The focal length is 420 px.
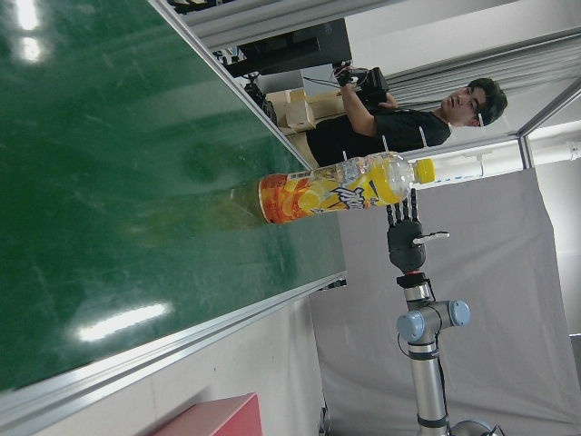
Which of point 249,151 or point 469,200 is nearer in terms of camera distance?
point 249,151

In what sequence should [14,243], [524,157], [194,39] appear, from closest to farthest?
[14,243] < [194,39] < [524,157]

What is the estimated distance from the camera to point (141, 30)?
292 millimetres

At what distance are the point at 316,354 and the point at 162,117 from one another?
150.3cm

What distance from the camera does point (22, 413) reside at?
0.16 meters

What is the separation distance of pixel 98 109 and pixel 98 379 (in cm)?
14.0

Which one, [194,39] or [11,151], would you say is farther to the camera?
[194,39]

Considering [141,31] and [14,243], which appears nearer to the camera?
[14,243]

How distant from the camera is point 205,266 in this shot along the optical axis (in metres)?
0.33

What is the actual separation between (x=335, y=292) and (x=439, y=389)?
0.61 meters

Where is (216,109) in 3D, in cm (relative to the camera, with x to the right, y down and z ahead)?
(-7.6, -10.8, 42.0)

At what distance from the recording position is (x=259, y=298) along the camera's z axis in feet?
1.50

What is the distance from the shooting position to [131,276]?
0.767 ft

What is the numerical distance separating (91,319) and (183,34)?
26.9 centimetres

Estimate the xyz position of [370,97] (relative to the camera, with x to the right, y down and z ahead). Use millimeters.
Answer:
(380, -579, 2023)

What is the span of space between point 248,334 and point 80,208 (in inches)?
32.09

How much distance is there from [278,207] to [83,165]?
335 mm

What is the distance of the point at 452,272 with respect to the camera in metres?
1.57

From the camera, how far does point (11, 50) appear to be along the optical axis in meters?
0.18

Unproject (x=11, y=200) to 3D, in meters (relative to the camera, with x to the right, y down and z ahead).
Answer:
(-0.111, -0.007, 0.164)

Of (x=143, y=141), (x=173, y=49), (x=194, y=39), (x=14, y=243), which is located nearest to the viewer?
(x=14, y=243)

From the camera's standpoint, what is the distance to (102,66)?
23.8 centimetres

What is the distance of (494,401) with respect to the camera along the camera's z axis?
4.974ft
